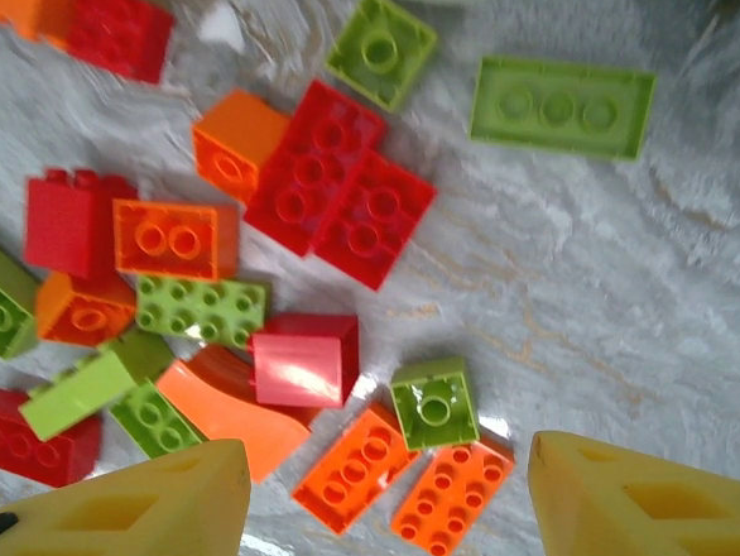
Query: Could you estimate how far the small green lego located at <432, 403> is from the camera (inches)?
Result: 8.4
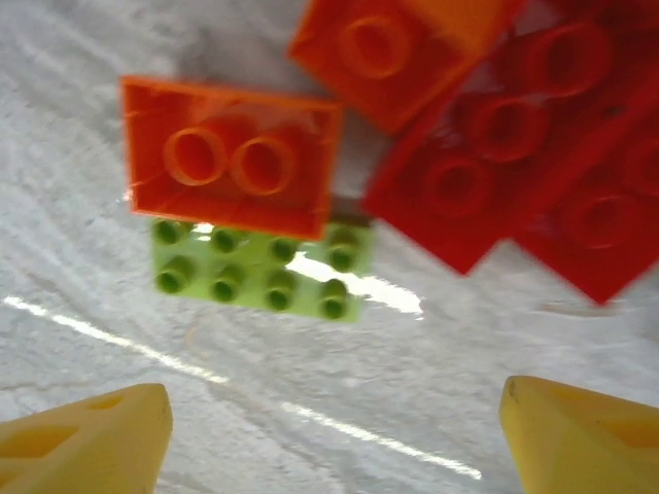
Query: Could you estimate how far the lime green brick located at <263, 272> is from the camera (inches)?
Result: 4.5
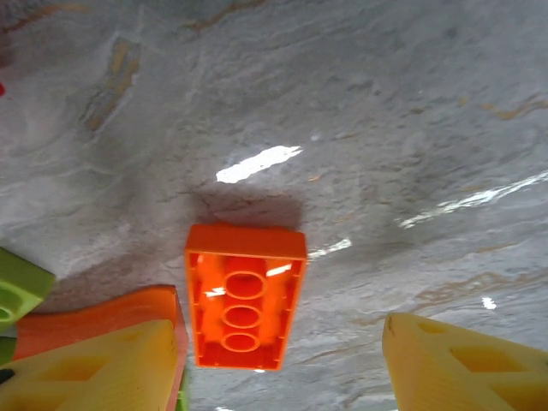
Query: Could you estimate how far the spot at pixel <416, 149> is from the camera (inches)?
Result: 3.2
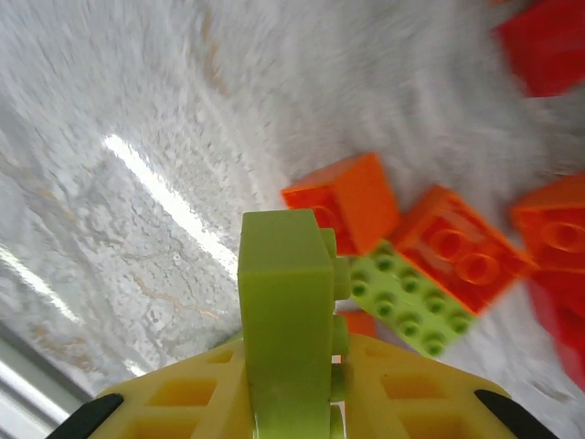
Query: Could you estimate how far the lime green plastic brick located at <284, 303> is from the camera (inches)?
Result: 2.7
